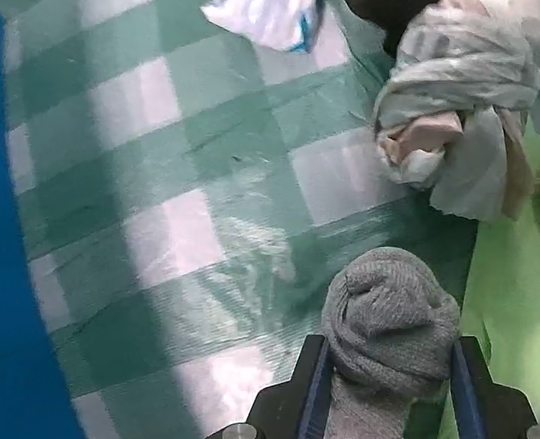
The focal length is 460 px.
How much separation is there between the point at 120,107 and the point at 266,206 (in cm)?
7.3

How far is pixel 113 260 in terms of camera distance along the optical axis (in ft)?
0.56

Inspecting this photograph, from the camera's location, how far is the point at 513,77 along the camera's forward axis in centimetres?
11.7

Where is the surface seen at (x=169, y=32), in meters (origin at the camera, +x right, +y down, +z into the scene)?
(-0.045, -0.076, 0.177)

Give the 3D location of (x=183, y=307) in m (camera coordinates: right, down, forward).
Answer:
(-0.032, 0.031, 0.165)

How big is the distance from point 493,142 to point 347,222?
0.06 m

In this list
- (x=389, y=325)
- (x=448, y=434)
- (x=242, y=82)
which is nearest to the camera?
(x=389, y=325)

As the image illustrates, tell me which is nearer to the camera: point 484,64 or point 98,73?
point 484,64

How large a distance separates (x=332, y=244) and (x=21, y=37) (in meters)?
0.17

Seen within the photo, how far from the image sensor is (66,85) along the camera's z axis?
0.18 m

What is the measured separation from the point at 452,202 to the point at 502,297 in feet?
0.15

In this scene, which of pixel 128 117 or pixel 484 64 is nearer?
pixel 484 64

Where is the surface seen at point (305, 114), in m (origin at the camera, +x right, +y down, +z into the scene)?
(0.012, -0.039, 0.168)

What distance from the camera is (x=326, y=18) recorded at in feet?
0.56

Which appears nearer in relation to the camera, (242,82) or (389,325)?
(389,325)

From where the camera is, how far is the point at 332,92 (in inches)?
6.60

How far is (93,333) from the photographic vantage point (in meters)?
0.17

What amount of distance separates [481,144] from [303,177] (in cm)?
6.6

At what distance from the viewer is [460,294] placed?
0.15 m

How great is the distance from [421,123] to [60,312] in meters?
0.15

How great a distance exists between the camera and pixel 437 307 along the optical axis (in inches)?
4.32

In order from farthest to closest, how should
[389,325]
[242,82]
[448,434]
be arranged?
[242,82] → [448,434] → [389,325]

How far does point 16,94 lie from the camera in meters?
0.18
